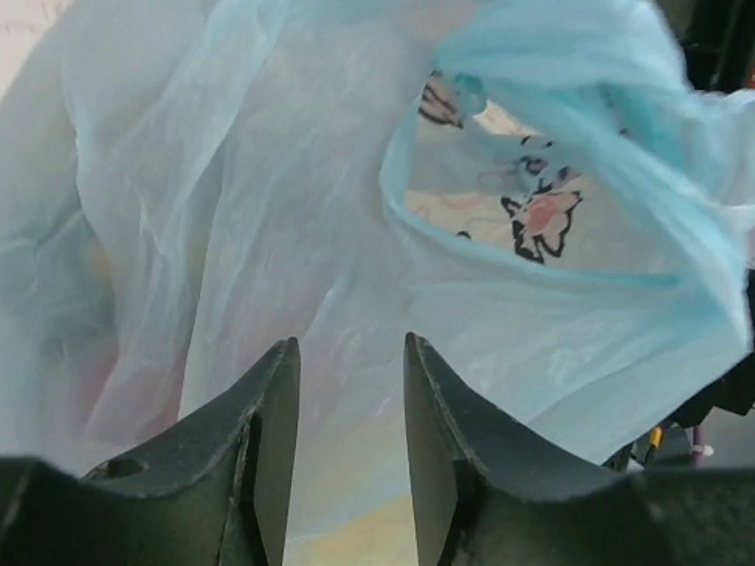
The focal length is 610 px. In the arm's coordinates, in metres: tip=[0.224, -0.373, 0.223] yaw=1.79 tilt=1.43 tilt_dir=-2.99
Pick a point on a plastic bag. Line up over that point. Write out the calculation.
Plastic bag: pixel (279, 166)
Spot straight below the gripper: (187, 502)
Error right in the picture ≈ -0.010 m (measured in the arm's xy plane; from this camera angle, the point appears right of the landing spot)
Error up in the picture ≈ 0.086 m
Picture right, in the arm's axes = (cos(yaw), sin(yaw)) = (cos(1.79), sin(1.79)) = (-0.217, 0.976)
Picture up, in the arm's axes = (-sin(yaw), cos(yaw)) = (-0.976, -0.217)
Move = error right * picture right + error up * picture up = -0.010 * (-0.217, 0.976) + 0.086 * (-0.976, -0.217) = (-0.082, -0.028) m
Goal = tip + move = (0.224, -0.373) + (-0.082, -0.028) = (0.142, -0.401) m
Length of the move = sqrt((-0.082)^2 + (-0.028)^2) = 0.087 m
Already lined up (within 0.02 m)? 0.087 >= 0.02, so no
